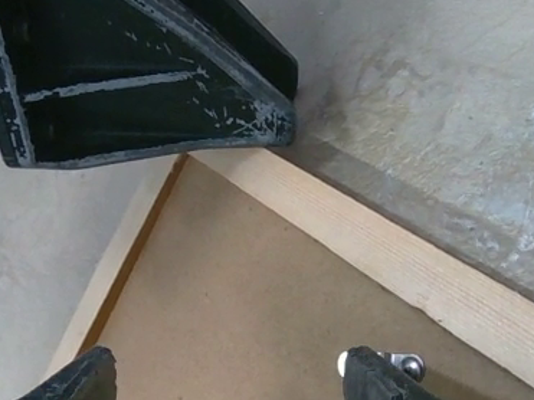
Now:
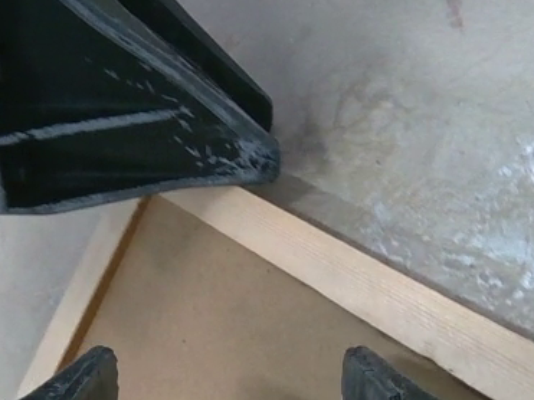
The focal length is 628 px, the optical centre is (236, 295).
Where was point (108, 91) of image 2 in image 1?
[131, 58]
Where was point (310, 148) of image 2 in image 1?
[330, 117]
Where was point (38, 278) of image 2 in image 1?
[86, 243]
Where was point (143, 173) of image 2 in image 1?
[164, 133]
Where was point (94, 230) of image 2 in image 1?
[134, 194]
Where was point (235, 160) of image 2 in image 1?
[251, 122]
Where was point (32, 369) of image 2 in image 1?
[68, 331]
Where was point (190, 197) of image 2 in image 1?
[219, 159]
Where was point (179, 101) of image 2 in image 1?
[195, 63]
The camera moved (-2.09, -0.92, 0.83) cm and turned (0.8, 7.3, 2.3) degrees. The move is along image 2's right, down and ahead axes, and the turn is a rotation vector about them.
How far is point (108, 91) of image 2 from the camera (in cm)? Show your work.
Match in image 1: (131, 58)
Lens distortion: small
Without the rotation = (131, 58) rotated by (-0.8, -7.3, -2.3) degrees = (38, 67)
Parallax in x = 38 - 108 = -70 px
Pixels from centre = 38 - 236 = -198 px
Depth = (focal length * move right - pixels from centre * move ahead) / parallax = (628 * (-2.09) - (-198) * 0.83) / (-70) = (-1312.52 - (-164.34)) / (-70) = -1148.18 / (-70) = 16.4 cm
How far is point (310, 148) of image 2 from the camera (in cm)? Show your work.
Match in image 1: (330, 117)
Lens distortion: small
Without the rotation = (330, 117) rotated by (-0.8, -7.3, -2.3) degrees = (242, 126)
Parallax in x = 242 - 310 = -68 px
Pixels from centre = 242 - 236 = 6 px
Depth = (focal length * move right - pixels from centre * move ahead) / parallax = (628 * (-2.09) - 6 * 0.83) / (-68) = (-1312.52 - 4.98) / (-68) = -1317.5 / (-68) = 19.4 cm
